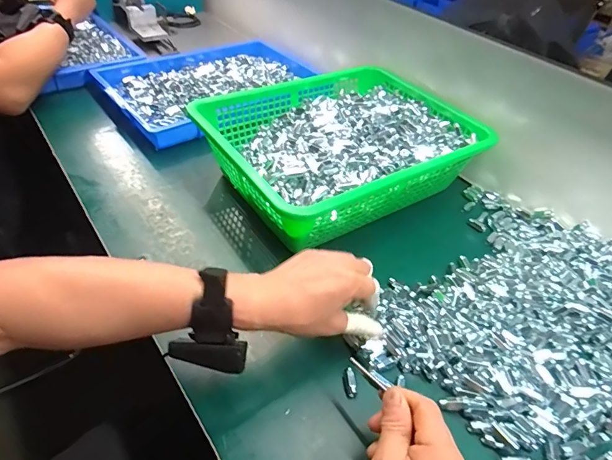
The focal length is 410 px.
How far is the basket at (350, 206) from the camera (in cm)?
65.3
